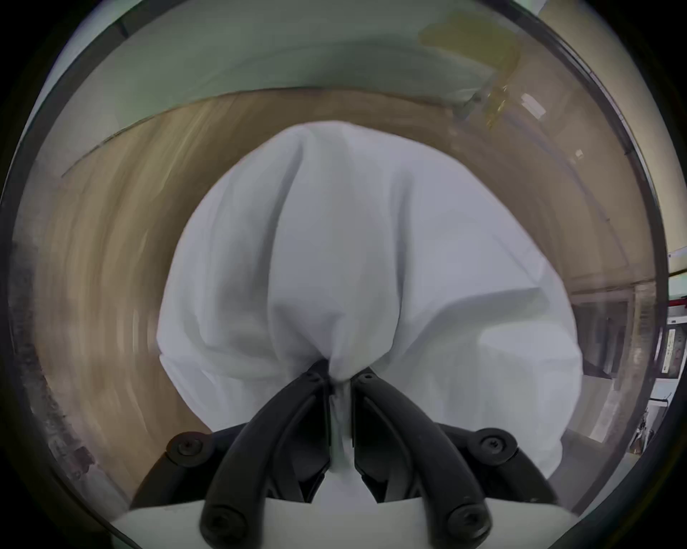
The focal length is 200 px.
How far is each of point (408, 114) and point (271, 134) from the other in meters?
0.12

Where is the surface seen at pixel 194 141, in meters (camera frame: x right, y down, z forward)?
(-0.136, -0.121, 0.125)

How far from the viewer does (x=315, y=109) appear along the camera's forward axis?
13.4 cm

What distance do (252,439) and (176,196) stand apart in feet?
0.57

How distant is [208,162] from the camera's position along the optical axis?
124 mm

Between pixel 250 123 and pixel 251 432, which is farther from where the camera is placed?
pixel 250 123

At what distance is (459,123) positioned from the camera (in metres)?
0.14

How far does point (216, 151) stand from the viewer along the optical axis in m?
0.13

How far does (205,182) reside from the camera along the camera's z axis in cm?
12.3

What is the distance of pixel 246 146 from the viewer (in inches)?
5.01

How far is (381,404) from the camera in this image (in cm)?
6.4

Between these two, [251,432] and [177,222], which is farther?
[177,222]

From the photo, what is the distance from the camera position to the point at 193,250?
0.12 metres

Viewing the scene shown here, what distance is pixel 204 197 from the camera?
12.2 centimetres

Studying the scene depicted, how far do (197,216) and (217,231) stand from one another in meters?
0.02

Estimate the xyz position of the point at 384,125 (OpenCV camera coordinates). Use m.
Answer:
(0.033, -0.122, 0.135)

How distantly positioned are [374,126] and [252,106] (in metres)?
0.11

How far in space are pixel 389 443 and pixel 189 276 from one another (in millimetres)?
154

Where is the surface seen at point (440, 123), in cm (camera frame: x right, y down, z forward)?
(8.9, -13.9, 13.8)

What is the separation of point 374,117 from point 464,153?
0.08 m
